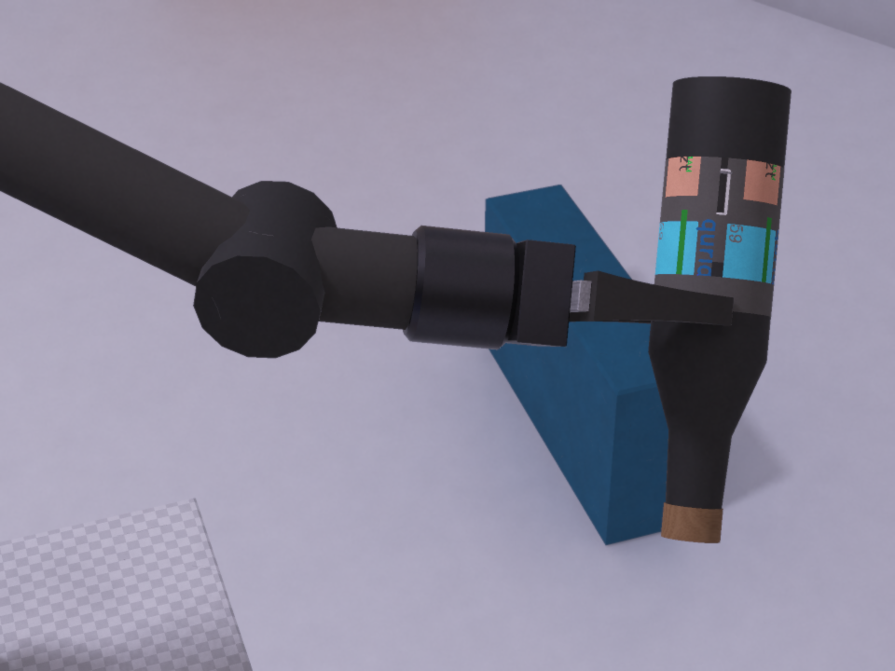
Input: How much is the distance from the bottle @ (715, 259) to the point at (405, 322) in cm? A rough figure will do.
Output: Approximately 16 centimetres.
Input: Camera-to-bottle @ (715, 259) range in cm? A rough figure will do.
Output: Approximately 83 centimetres.
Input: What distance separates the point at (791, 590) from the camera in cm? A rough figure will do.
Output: Approximately 214 centimetres.
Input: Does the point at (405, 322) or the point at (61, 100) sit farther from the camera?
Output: The point at (61, 100).
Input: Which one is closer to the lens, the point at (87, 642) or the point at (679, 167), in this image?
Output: The point at (679, 167).
